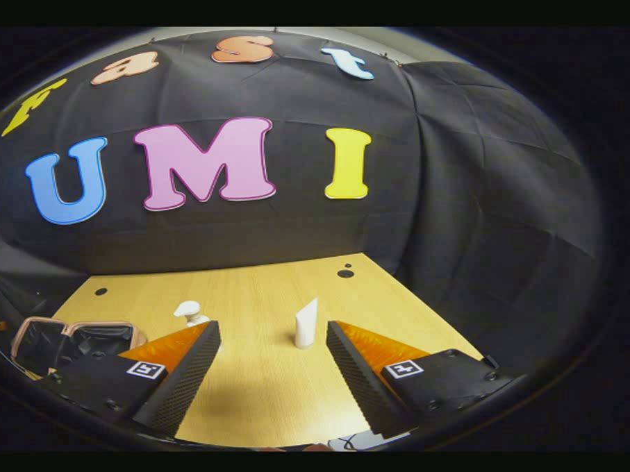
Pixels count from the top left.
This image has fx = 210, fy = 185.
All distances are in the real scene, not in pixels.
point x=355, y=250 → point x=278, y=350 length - 55 cm
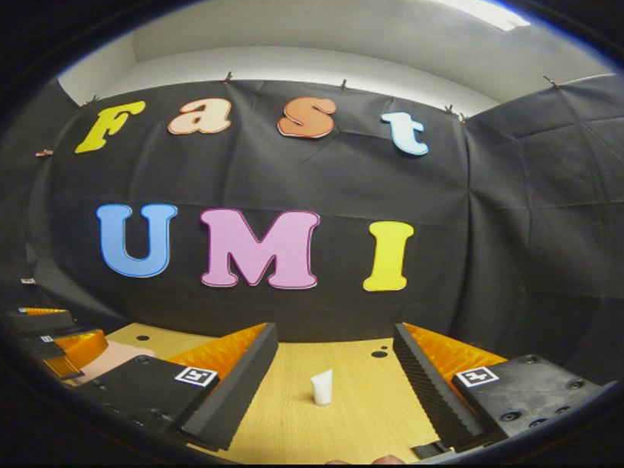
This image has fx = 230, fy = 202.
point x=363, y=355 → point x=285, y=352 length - 28 cm
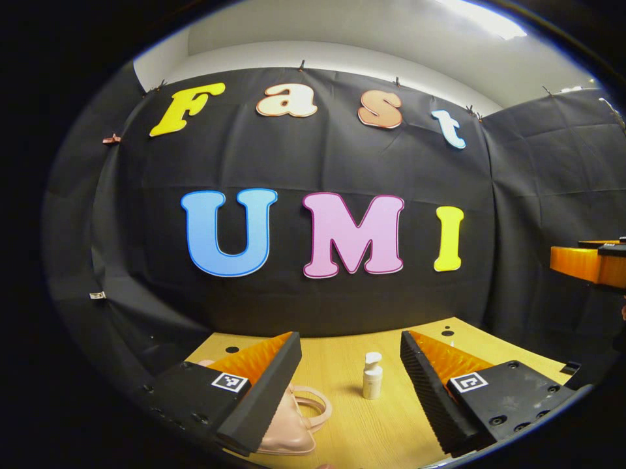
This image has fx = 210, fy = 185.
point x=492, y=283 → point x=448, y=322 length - 37 cm
